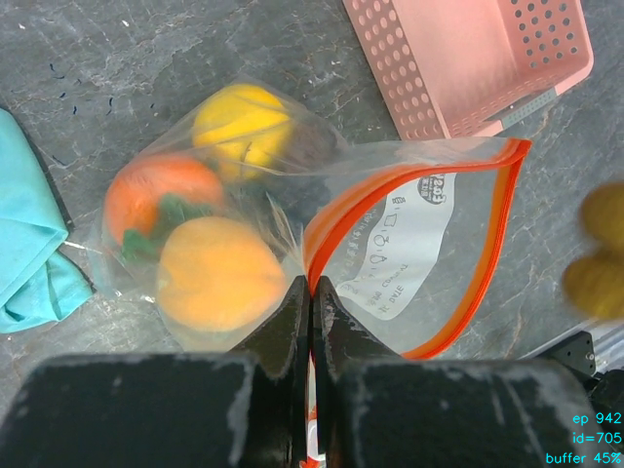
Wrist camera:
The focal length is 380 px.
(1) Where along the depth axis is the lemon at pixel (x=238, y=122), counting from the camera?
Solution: The depth of the lemon at pixel (x=238, y=122) is 296 mm.
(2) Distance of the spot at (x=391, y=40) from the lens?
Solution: The z-distance from the camera to the spot at (x=391, y=40) is 336 mm.
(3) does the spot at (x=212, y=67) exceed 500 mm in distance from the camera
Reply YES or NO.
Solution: NO
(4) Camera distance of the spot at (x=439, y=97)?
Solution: The photo places the spot at (x=439, y=97) at a depth of 423 mm.
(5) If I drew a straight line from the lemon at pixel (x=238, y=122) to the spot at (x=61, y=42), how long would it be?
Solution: The actual distance between the lemon at pixel (x=238, y=122) and the spot at (x=61, y=42) is close to 153 mm.
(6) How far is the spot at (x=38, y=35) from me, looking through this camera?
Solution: In this image, the depth of the spot at (x=38, y=35) is roughly 290 mm.
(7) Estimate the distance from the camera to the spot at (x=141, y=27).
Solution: The spot at (x=141, y=27) has a depth from the camera of 315 mm.
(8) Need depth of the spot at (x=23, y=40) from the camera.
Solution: The distance from the camera to the spot at (x=23, y=40) is 287 mm.
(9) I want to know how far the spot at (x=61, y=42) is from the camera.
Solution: The distance between the lens and the spot at (x=61, y=42) is 296 mm.
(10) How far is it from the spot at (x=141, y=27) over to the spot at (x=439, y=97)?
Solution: The direct distance between the spot at (x=141, y=27) and the spot at (x=439, y=97) works out to 304 mm.
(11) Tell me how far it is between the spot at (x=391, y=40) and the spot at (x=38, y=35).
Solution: distance from the spot at (x=391, y=40) to the spot at (x=38, y=35) is roughly 285 mm
